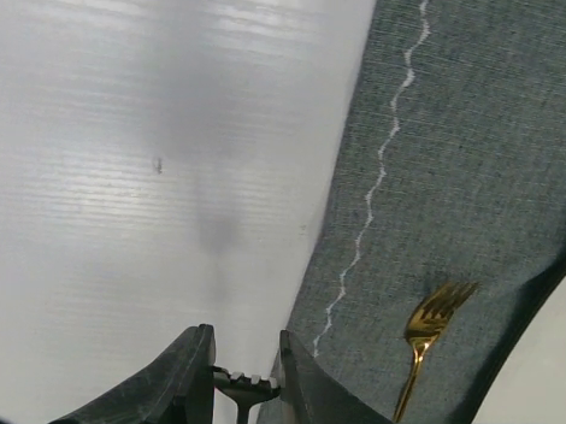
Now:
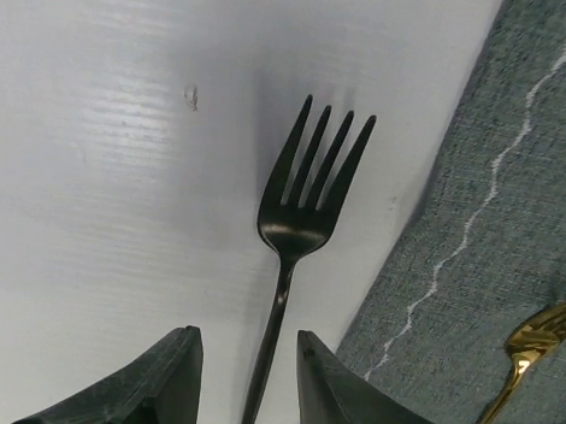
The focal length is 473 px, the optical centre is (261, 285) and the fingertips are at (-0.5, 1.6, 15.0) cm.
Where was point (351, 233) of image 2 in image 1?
[277, 254]
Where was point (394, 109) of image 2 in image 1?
[294, 166]
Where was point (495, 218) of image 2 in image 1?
[375, 236]
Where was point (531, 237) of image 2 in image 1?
[404, 248]
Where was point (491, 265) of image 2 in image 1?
[381, 271]
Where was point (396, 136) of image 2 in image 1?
[298, 184]
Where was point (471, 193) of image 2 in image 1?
[355, 218]
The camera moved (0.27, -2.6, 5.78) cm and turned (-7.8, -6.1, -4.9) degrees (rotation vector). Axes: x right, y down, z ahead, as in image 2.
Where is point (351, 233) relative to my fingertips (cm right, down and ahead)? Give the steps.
Same point in image 1: (277, 254)
Lens distortion: small
Corrected for the turn = (277, 254) rotated by (7.8, 6.1, 4.9) degrees = (334, 191)
Disparity in y = 191 - 233 = -42 px
Pixels from centre = 191 - 285 = -94 px
Depth = (focal length * move down - pixels from centre * move ahead) / disparity = (473 * (-2.6) - (-94) * 5.78) / (-42) = (-1229.8 - (-543.32)) / (-42) = -686.48 / (-42) = 16.3 cm
Right of the camera = (x - centre x) * depth / focal length = (351 - 261) * 16.3 / 473 = 3.1 cm
Down from the camera = (y - centre y) * depth / focal length = (233 - 285) * 16.3 / 473 = -1.8 cm
From the fingertips = (right, down, depth) - fingertips = (3.1, -1.8, 16.3) - (-0.5, 1.6, 15.0) = (3.6, -3.4, 1.3) cm
Between the fingers? no
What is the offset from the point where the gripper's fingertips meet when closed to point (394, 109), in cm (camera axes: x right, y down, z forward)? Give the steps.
Same point in image 1: (294, 166)
Lens distortion: small
Corrected for the turn = (294, 166) rotated by (7.8, 6.1, 4.9) degrees = (361, 98)
Disparity in x = 361 - 394 = -33 px
Pixels from centre = 361 - 261 = 100 px
Depth = (focal length * move right - pixels from centre * move ahead) / disparity = (473 * 0.27 - 100 * 5.78) / (-33) = (127.71 - 578) / (-33) = -450.29 / (-33) = 13.6 cm
Right of the camera = (x - centre x) * depth / focal length = (394 - 261) * 13.6 / 473 = 3.8 cm
Down from the camera = (y - centre y) * depth / focal length = (109 - 285) * 13.6 / 473 = -5.1 cm
From the fingertips = (right, down, depth) - fingertips = (3.8, -5.1, 13.6) - (-0.5, 1.6, 15.0) = (4.3, -6.7, -1.4) cm
Between the fingers? no
